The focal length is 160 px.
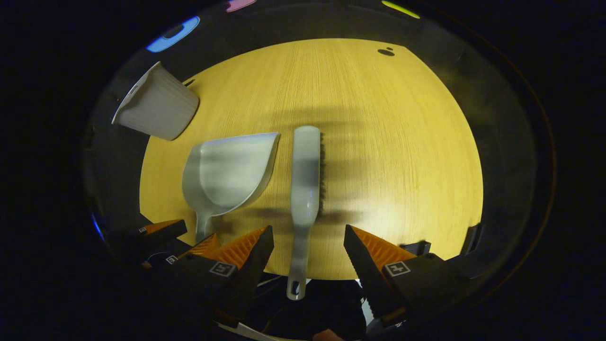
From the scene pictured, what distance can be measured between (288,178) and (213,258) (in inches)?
7.00

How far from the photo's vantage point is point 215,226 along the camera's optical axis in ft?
0.80

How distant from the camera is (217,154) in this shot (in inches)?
10.67

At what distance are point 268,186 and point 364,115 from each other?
22.0 cm

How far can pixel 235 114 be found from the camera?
290 mm

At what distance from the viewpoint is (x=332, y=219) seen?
0.700 ft

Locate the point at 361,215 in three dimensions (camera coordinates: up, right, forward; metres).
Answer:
(-0.070, 0.086, 0.207)

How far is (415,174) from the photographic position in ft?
0.66

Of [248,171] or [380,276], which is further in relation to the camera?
[248,171]

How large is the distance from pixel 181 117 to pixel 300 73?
1.131ft

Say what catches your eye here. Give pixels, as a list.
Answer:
- small grey broom (305, 180)

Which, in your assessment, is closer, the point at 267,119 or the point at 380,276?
the point at 380,276

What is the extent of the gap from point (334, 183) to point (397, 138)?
144 mm

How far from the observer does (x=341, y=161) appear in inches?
9.06

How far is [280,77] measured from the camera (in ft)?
0.97

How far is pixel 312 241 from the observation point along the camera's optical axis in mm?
211

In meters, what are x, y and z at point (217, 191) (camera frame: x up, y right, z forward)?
(-0.038, -0.165, 0.255)
